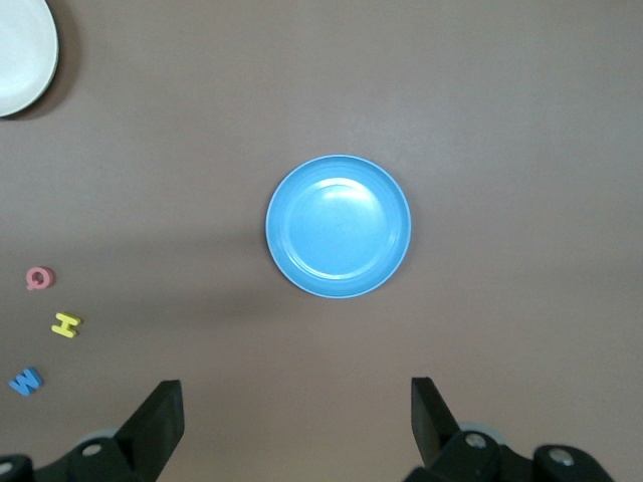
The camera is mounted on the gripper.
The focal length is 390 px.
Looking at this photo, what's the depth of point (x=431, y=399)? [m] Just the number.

0.128

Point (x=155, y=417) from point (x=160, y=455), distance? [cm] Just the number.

1.6

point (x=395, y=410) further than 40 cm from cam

Yes

